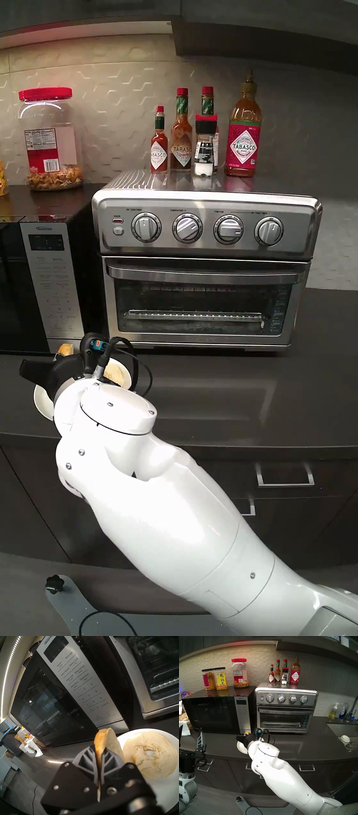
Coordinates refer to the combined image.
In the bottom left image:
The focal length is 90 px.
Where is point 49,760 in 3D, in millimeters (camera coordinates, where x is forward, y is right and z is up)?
(428, -196, -172)

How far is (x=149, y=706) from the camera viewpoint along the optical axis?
0.542 feet

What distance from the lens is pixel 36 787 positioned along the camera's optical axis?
1926mm

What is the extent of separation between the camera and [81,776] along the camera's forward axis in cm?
6.5

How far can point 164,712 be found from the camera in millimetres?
160

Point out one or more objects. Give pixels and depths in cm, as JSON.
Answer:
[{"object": "white plate", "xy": [171, 786], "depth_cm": 9.2}]

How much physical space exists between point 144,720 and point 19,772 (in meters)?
5.109

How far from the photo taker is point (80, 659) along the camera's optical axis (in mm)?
150

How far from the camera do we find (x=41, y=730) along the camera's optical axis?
1.351ft

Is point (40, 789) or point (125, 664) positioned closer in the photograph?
point (125, 664)

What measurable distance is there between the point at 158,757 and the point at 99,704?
16.0cm

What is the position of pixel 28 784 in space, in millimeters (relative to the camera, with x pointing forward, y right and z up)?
(2245, -1815, -1717)

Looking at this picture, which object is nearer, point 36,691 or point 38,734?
point 36,691

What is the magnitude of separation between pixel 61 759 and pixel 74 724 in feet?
0.587

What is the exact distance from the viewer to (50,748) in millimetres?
541

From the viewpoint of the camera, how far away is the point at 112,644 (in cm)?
12.5

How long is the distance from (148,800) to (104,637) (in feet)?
0.708

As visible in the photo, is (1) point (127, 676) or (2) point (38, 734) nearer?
(1) point (127, 676)
